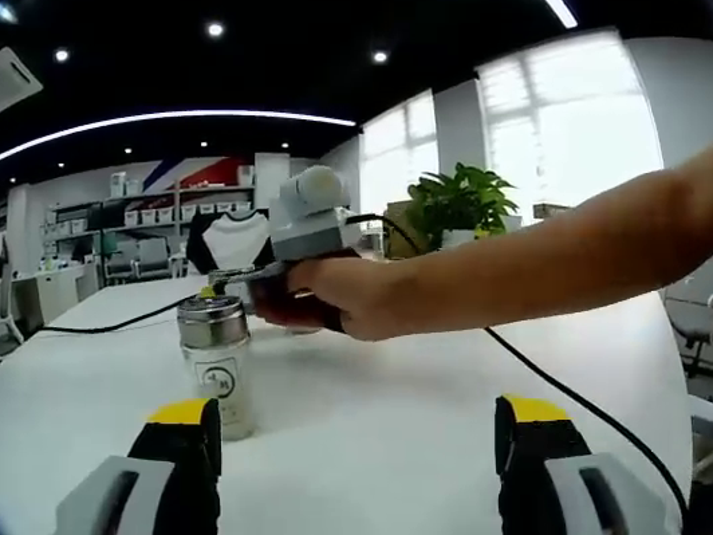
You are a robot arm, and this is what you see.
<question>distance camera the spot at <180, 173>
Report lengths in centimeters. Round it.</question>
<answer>Approximately 417 cm.</answer>
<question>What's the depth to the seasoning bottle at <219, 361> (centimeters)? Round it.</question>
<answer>Depth: 14 cm.</answer>
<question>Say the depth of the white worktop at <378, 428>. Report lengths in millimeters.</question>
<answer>Looks like 163 mm.</answer>
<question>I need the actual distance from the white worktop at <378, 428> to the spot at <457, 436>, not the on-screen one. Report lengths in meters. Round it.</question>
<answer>Estimated: 0.05 m.</answer>
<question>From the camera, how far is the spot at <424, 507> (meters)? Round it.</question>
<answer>The spot at <424, 507> sits about 0.09 m away.</answer>
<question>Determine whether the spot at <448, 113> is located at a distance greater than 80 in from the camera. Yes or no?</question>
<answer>Yes</answer>
